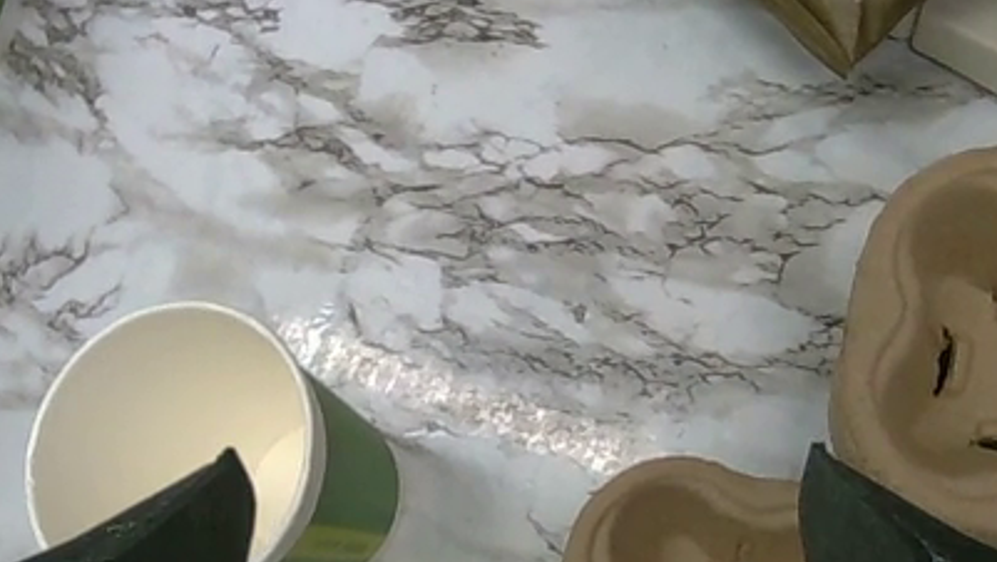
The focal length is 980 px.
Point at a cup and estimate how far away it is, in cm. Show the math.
Position in the image: (182, 384)
Opposite edges: (40, 406), (399, 485)
Size in pixels = √((399 - 40)² + (485 - 406)²) = 368 px
Real size ≈ 11.6 cm
Distance = focal length × real size / size in pixels = 980 × 11.6 / 368 = 30.9 cm
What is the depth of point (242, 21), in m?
0.438
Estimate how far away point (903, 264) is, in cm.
26.6
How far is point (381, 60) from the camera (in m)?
0.418
